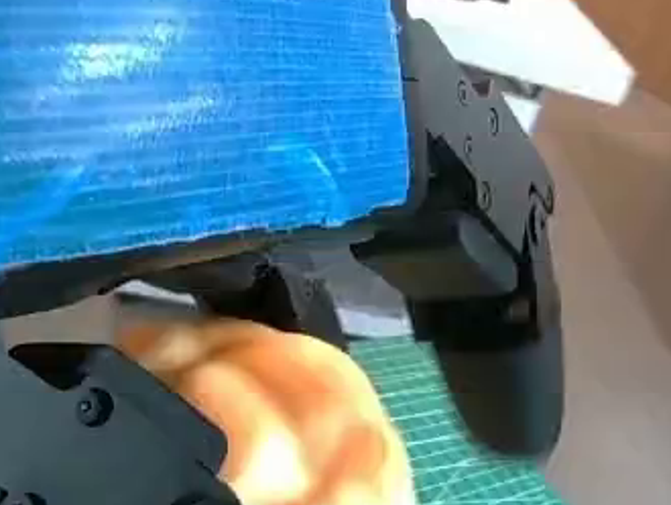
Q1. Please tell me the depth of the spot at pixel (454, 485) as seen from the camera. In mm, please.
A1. Approximately 394 millimeters

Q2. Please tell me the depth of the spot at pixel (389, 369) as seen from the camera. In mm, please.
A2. Approximately 470 millimeters

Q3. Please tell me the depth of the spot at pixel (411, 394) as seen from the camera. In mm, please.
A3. Approximately 455 millimeters

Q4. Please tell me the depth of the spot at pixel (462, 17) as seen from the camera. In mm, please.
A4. Approximately 1101 millimeters

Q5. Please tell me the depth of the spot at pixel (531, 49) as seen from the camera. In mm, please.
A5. Approximately 1101 millimeters

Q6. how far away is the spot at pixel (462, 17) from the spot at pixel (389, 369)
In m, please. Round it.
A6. Approximately 0.75 meters

